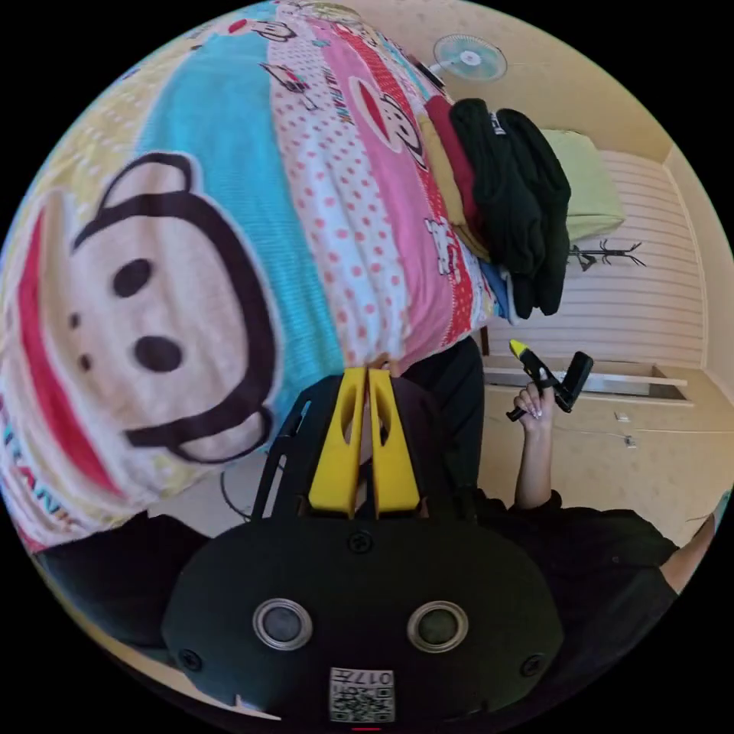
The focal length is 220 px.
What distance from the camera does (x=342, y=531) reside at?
48 millimetres

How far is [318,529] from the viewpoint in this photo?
48 mm
